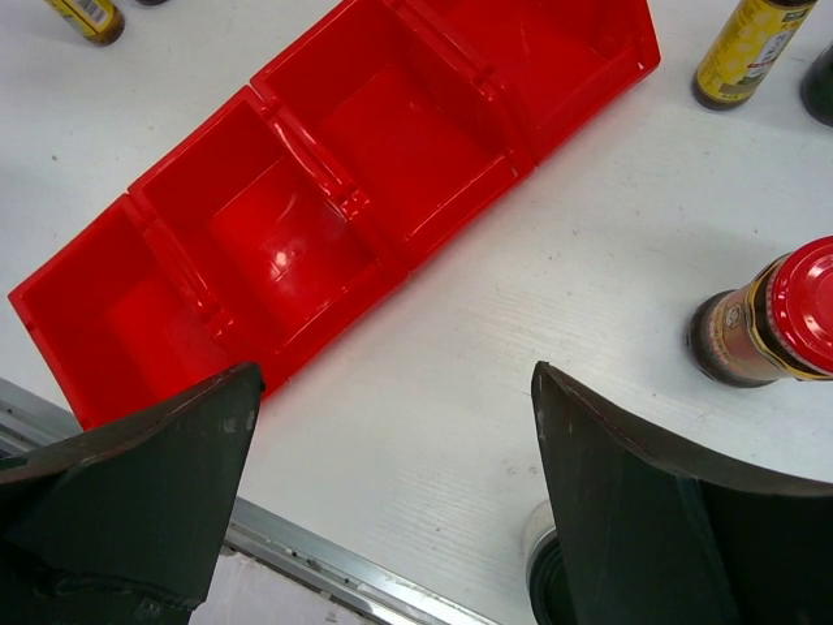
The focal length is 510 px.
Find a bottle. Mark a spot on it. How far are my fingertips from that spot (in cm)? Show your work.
Where the fingertips would meet: pixel (395, 377), depth ≈ 14.9 cm
Bottle: pixel (762, 26), depth ≈ 30.5 cm
Forward = object depth - fingertip depth = 30.5 - 14.9 = 15.6 cm
Right of the fingertips ≈ 21.5 cm
Down from the fingertips ≈ -19.4 cm
Distance = √(forward² + right² + down²) = √(15.6² + 21.5² + (-19.4)²) = 32.9 cm
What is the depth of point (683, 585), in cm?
6.8
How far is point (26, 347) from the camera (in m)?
0.461
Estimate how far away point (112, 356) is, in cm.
41.1
